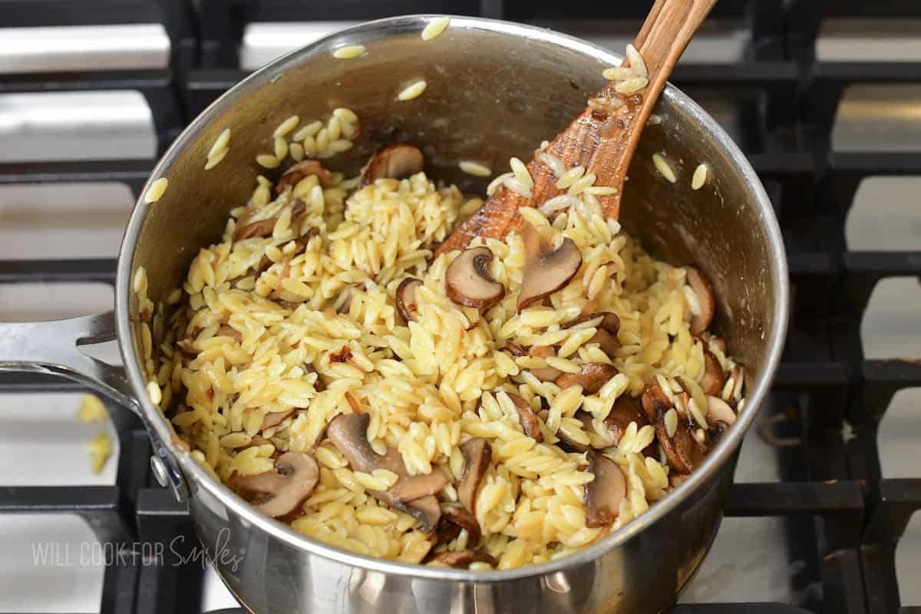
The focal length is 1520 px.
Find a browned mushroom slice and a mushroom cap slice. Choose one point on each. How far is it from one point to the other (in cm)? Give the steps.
Browned mushroom slice: pixel (391, 461), depth ≈ 44.4 cm
Mushroom cap slice: pixel (545, 267), depth ≈ 47.1 cm
Offset across the image ≈ 7.4 cm
Depth offset = 47.1 - 44.4 = 2.7 cm
Distance = √(offset across the image² + depth offset²) = √(7.4² + 2.7²) = 7.9 cm
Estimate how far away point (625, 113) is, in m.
0.473
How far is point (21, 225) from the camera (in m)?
0.556
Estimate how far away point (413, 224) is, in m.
0.500
